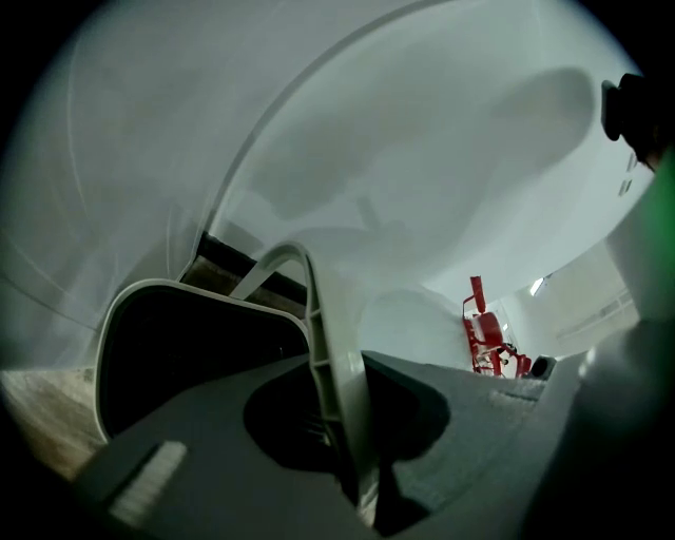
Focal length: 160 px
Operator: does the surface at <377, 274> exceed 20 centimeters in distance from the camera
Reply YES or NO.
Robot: YES
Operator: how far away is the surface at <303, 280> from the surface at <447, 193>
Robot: Approximately 39 centimeters
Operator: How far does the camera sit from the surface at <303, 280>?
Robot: Approximately 44 centimeters
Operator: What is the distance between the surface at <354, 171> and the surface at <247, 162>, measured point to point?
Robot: Approximately 16 centimeters
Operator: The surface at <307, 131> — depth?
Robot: Approximately 17 centimeters
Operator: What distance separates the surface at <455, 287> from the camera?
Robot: Approximately 47 centimeters
